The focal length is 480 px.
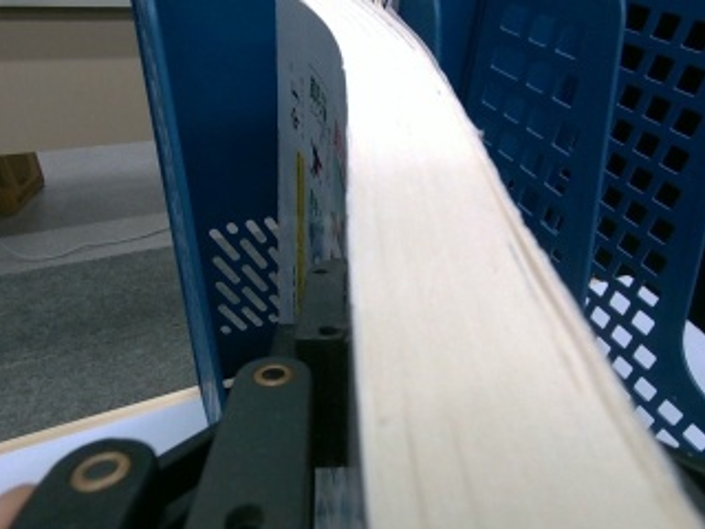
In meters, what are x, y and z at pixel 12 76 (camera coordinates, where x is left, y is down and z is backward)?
(0.812, -0.449, -1.126)

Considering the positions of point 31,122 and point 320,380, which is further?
point 31,122

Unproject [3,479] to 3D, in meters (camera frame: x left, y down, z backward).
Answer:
(0.208, 0.128, -0.281)

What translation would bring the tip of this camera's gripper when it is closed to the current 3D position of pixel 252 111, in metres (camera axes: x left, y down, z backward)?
(0.058, -0.082, -0.118)

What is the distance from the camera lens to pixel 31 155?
1.638 metres

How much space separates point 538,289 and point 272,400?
0.146ft

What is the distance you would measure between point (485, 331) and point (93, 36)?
1.369 m

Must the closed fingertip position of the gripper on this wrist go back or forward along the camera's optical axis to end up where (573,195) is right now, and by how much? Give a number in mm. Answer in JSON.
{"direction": "forward", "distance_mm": 100}

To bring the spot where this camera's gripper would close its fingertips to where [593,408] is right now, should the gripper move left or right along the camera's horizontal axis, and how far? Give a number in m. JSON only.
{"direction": "right", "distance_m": 0.021}

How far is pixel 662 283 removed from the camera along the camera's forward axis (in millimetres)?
270

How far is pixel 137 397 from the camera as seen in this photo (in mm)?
1081

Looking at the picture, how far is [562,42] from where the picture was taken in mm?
205

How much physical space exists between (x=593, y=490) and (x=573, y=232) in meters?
0.186

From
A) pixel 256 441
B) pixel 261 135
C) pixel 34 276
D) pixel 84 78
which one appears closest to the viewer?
pixel 256 441

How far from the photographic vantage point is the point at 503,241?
0.270ft

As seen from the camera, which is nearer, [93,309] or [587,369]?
[587,369]

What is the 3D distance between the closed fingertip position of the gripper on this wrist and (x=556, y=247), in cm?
14.8

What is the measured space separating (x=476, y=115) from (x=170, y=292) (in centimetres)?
124.9

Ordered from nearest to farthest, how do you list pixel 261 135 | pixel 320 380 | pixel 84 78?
1. pixel 320 380
2. pixel 261 135
3. pixel 84 78

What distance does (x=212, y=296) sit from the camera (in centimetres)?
29.0

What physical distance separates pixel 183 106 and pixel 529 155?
0.547 ft

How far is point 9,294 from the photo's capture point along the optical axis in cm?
129.0

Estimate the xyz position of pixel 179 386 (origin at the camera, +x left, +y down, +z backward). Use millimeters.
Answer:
(406, 287, -1117)

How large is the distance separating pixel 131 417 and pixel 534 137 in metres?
0.304

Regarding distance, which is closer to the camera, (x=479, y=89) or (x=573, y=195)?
(x=573, y=195)

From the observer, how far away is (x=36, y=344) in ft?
3.823

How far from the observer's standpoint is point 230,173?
0.809ft
